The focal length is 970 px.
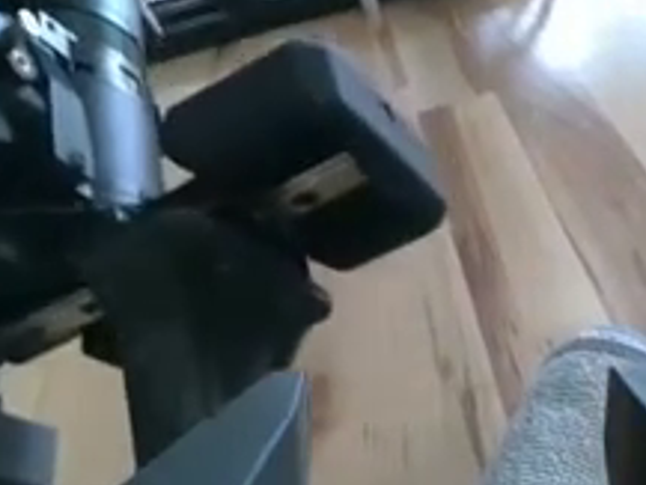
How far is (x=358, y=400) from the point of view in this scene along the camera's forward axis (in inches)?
13.34

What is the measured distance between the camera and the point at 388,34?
0.661m

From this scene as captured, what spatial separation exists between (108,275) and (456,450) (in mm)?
144

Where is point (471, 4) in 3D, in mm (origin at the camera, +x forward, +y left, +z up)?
(660, -103, 164)

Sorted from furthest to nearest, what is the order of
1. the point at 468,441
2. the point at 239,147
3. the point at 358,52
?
the point at 358,52
the point at 468,441
the point at 239,147

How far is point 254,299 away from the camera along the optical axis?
0.712ft

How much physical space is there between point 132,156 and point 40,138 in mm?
22

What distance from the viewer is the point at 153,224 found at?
0.209 m

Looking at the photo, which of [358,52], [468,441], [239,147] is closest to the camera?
[239,147]

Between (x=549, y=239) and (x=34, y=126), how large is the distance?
9.71 inches

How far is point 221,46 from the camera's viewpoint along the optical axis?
0.736m

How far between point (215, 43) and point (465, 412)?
492 mm

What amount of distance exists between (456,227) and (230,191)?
0.217 metres

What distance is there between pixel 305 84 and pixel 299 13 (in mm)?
545

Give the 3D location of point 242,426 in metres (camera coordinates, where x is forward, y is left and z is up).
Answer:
(0.089, 0.007, -0.017)

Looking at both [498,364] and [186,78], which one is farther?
[186,78]

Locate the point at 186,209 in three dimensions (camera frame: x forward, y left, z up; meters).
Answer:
(0.214, 0.030, 0.007)

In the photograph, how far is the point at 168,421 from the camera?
8.17 inches

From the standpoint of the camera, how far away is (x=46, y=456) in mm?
252

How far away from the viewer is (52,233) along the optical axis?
20.9 cm

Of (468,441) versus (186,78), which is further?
(186,78)

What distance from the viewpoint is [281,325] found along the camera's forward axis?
22.2 centimetres
